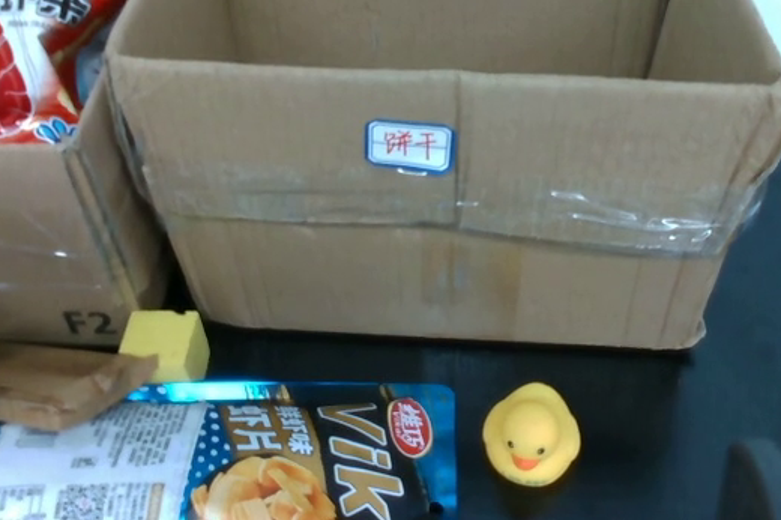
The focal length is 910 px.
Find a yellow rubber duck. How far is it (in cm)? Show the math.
Location: (533, 439)
Edges: (503, 398), (559, 477)
Size in the image = sqrt((559 - 503)**2 + (477 - 398)**2) = 97 px
Physical size ~ 4.6 cm
Depth = focal length * physical size / size in the image = 910 * 4.6 / 97 = 43.2 cm
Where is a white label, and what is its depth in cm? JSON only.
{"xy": [75, 511], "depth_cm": 39.4}
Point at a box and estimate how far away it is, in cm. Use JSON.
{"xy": [446, 108], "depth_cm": 37.6}
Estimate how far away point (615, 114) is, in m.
0.37
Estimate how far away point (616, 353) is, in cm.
50.6
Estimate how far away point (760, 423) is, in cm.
47.7
